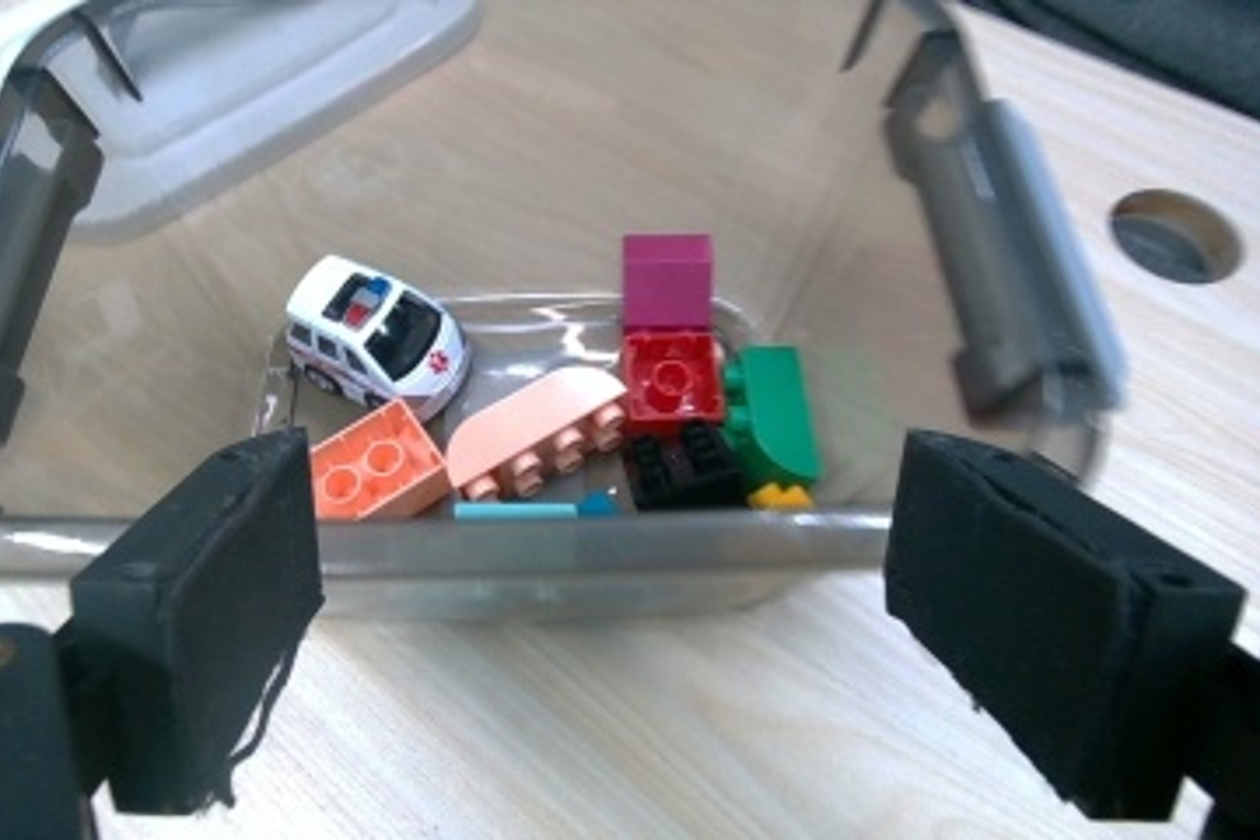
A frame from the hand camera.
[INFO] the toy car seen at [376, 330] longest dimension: 6.7 cm
